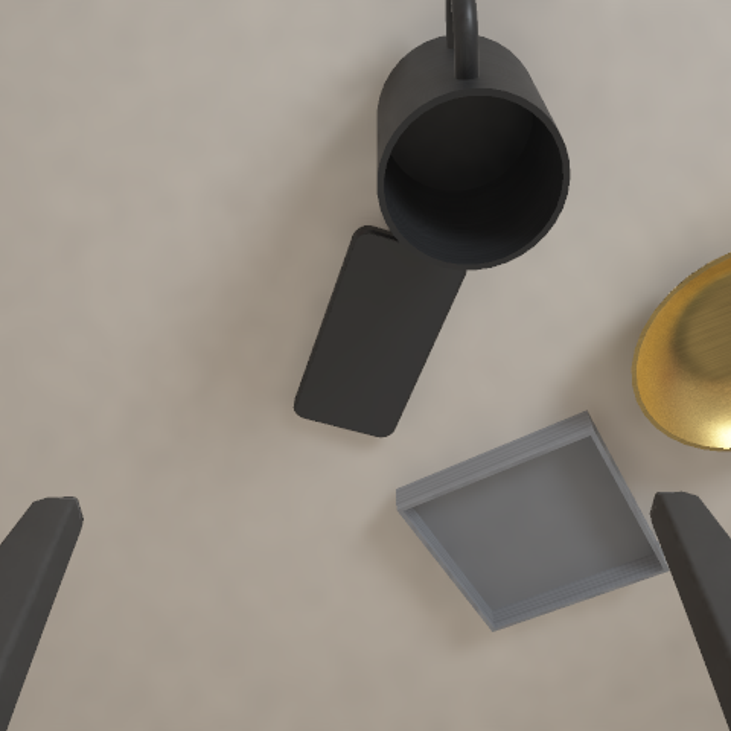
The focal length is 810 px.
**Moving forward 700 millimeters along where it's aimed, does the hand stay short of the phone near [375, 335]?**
no

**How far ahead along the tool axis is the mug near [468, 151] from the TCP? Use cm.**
32.5 centimeters

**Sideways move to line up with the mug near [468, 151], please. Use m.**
right 0.051 meters

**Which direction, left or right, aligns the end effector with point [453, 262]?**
right

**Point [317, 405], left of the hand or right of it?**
left

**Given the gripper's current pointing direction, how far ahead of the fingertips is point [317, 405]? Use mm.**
322 millimeters

